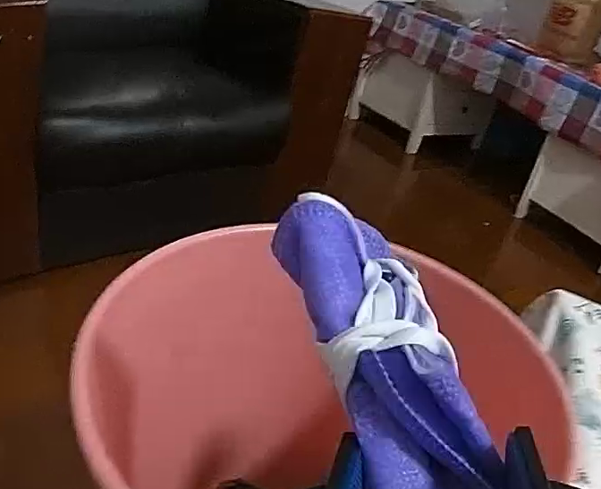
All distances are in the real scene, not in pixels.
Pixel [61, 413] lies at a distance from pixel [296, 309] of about 629 millimetres.
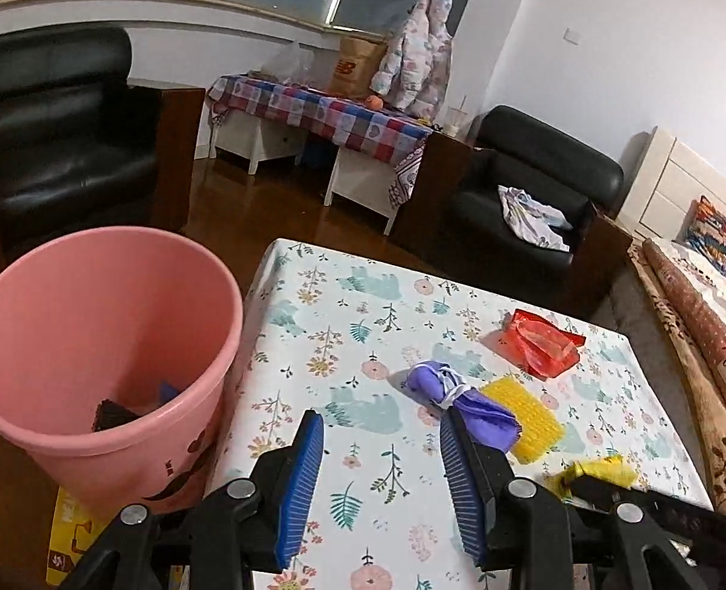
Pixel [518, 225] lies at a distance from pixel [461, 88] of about 983 millimetres.
